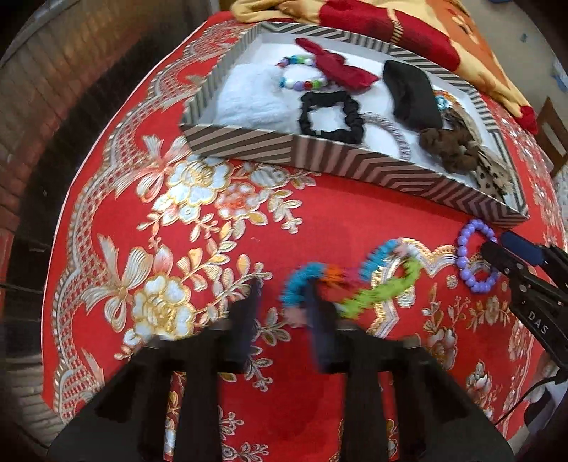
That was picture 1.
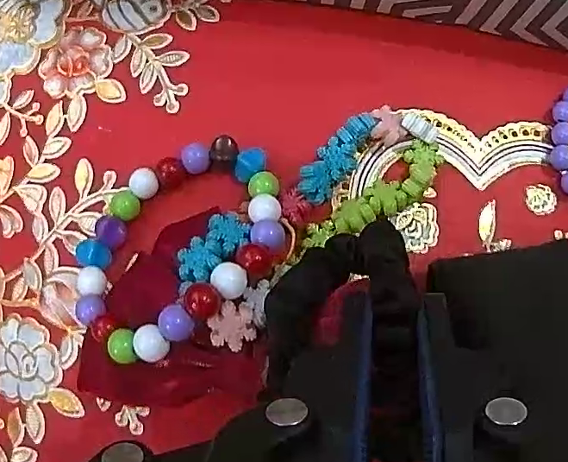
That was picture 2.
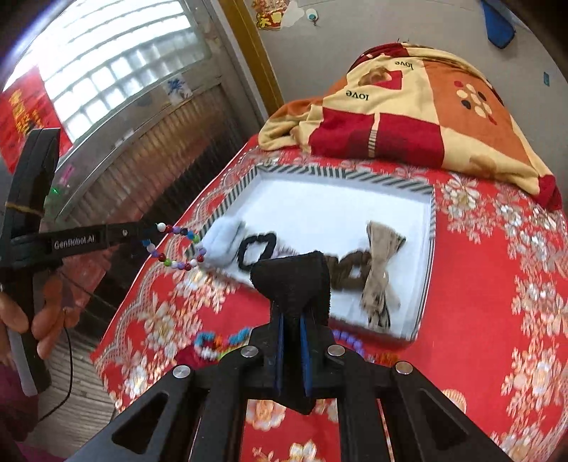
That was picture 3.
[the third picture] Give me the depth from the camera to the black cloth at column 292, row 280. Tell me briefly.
Depth: 5 in.

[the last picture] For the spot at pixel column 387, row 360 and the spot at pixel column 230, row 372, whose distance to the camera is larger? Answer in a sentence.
The spot at pixel column 387, row 360 is further away.

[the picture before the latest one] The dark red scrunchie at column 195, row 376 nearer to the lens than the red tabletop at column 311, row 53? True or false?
True

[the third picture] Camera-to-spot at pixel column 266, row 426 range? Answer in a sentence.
I'd say 7 in.

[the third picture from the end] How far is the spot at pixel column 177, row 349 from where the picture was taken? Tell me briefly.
Around 3 in.

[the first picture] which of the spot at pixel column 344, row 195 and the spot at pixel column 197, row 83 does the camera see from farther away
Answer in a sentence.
That's the spot at pixel column 197, row 83.

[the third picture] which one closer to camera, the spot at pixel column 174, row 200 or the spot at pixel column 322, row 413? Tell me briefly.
Closer: the spot at pixel column 322, row 413

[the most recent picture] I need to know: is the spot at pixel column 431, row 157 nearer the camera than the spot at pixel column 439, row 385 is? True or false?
False

